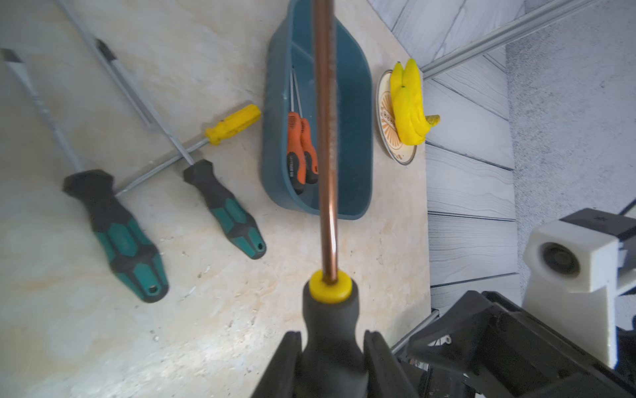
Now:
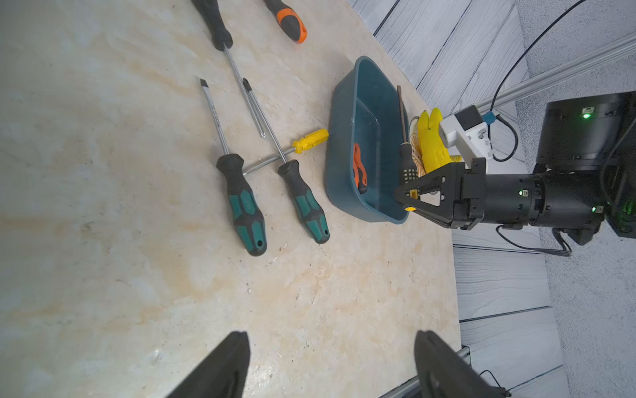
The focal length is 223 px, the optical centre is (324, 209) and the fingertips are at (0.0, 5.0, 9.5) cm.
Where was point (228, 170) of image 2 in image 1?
[84, 197]
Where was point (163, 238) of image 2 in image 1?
out of view
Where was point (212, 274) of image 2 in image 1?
[90, 336]
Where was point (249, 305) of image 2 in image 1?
[159, 355]
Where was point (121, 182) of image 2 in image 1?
out of view
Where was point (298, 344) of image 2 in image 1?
[236, 374]
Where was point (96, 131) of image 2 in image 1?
out of view
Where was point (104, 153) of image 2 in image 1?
out of view
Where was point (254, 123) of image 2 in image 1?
[133, 111]
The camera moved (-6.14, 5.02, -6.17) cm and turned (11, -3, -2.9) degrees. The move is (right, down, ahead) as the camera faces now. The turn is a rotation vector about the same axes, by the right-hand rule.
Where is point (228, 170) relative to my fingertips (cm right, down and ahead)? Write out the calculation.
Same point in image 1: (84, 197)
Lens distortion: small
Corrected for the turn = (84, 197) rotated by (-11, 3, 2.9) degrees = (107, 228)
Disparity in x = 107 - 228 = -121 px
Pixels from centre = 107 - 324 = -217 px
Depth = (focal length * move right - pixels from centre * move ahead) / disparity = (223 * (-6.14) - (-217) * (-6.17)) / (-121) = (-1369.22 - 1338.89) / (-121) = -2708.11 / (-121) = 22.4 cm
Right of the camera: about -9.7 cm
Down from the camera: about -3.7 cm
From the fingertips = (right, down, depth) - fingertips = (-9.7, -3.7, 22.4) - (0.0, 5.0, 9.5) = (-9.7, -8.7, 12.9) cm
Would closing now pinch that exact spot? no
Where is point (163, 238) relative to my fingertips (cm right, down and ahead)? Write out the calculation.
Same point in image 1: out of view, so can't triangulate
Estimated depth: about 19.2 cm
Right of the camera: about -14.0 cm
Down from the camera: about 2.3 cm
From the fingertips = (right, down, depth) - fingertips = (-14.0, 2.3, 19.2) - (0.0, 5.0, 9.5) = (-14.0, -2.7, 9.7) cm
Would closing now pinch that exact spot? no
